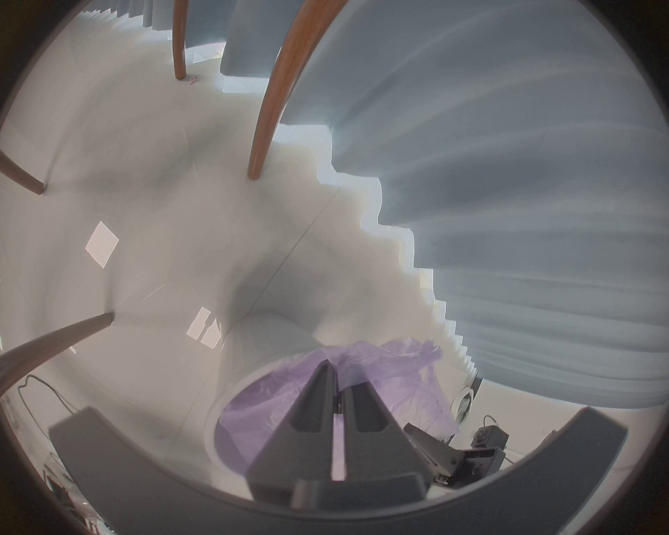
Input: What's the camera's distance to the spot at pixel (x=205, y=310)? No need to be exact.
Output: 303mm
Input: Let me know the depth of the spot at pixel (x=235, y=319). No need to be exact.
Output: 335mm
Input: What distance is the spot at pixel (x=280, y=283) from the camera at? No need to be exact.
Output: 385mm
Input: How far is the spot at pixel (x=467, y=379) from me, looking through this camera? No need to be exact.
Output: 1210mm
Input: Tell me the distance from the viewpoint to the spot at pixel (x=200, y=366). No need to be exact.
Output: 292mm
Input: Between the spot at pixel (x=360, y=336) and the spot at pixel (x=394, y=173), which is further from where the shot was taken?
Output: The spot at pixel (x=360, y=336)
